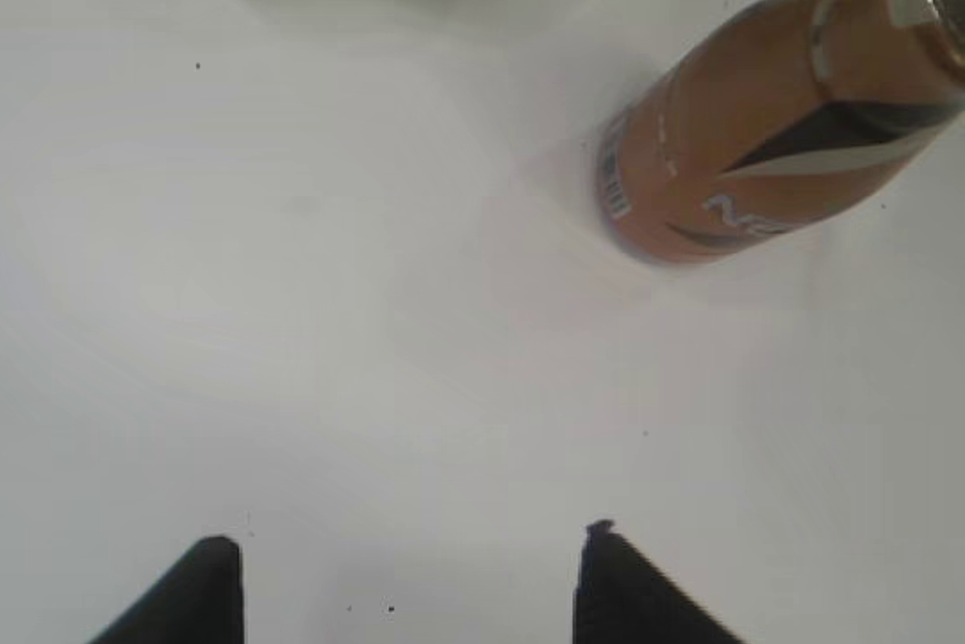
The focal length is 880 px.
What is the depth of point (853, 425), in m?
0.295
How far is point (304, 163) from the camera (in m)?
0.274
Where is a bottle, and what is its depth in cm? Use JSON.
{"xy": [816, 93], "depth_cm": 18.3}
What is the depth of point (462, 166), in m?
0.281
